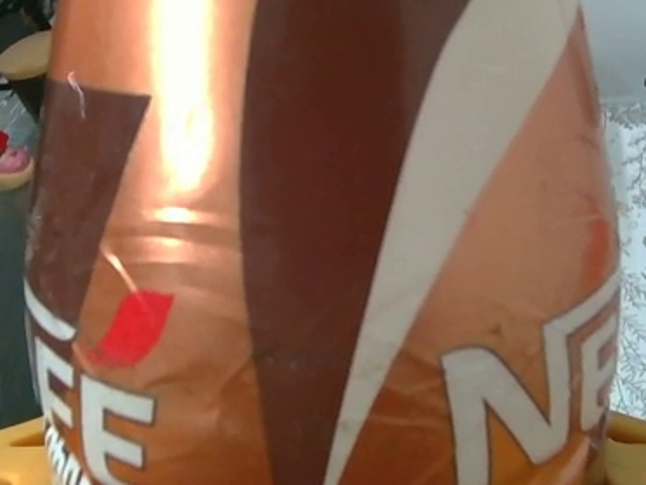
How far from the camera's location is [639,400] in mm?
464

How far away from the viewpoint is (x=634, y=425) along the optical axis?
8.5cm

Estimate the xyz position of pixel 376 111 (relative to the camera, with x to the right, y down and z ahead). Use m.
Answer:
(0.004, -0.010, 0.054)

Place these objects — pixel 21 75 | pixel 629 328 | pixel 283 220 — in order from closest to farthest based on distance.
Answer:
pixel 283 220
pixel 629 328
pixel 21 75

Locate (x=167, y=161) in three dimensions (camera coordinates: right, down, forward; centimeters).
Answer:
(-1.3, -0.7, 5.5)

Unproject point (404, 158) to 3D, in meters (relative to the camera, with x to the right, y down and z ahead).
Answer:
(0.007, -0.007, 0.055)

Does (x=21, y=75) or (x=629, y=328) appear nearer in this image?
(x=629, y=328)

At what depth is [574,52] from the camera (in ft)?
0.20

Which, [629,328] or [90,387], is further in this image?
[629,328]

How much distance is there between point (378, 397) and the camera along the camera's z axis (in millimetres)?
57

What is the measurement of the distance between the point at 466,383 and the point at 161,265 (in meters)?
0.03

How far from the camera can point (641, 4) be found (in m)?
0.66

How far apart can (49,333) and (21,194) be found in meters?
0.77

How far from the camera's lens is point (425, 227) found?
0.182ft

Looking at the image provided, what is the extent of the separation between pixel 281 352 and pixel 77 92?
29 mm

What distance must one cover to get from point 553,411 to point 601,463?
15mm

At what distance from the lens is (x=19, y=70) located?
730mm

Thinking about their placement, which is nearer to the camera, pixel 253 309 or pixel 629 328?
pixel 253 309

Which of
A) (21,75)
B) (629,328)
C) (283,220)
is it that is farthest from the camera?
(21,75)

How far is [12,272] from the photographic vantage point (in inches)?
26.78

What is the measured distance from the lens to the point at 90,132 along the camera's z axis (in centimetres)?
5.9

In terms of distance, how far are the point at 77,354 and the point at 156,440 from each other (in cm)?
1.1

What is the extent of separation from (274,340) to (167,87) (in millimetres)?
22
